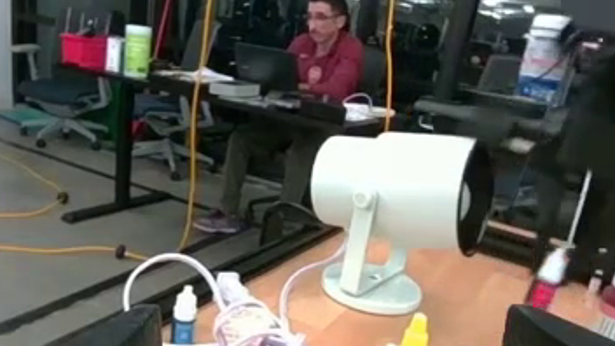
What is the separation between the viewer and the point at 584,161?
326 millimetres

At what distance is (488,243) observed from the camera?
774 mm

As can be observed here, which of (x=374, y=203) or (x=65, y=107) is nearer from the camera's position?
(x=374, y=203)

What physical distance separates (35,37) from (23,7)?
0.24 m

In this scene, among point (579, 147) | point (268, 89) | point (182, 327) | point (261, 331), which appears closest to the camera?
point (579, 147)

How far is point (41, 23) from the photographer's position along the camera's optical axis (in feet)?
13.96

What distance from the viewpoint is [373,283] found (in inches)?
22.00

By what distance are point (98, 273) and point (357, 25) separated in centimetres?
159.1

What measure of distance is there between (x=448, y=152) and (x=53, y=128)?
4352 millimetres

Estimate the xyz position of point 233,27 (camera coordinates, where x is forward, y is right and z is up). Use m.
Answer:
(3.470, -0.448, 0.861)

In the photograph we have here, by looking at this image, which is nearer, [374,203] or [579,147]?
[579,147]

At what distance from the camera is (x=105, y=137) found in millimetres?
4339

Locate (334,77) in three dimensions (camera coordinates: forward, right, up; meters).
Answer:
(2.506, 0.113, 0.404)

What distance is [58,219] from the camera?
9.507ft

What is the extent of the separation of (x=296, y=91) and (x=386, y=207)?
81.15 inches

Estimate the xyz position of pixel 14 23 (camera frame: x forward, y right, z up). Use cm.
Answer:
(430.5, -221.2, 112.1)

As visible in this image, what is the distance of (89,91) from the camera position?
4178 millimetres

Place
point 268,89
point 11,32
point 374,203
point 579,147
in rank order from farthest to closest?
point 11,32, point 268,89, point 374,203, point 579,147

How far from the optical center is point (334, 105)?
223.8cm

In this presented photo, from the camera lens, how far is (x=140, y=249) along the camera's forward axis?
270.7 centimetres

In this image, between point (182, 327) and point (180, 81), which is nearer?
point (182, 327)

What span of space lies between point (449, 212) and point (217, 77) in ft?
7.51

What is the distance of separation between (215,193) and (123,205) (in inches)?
22.50
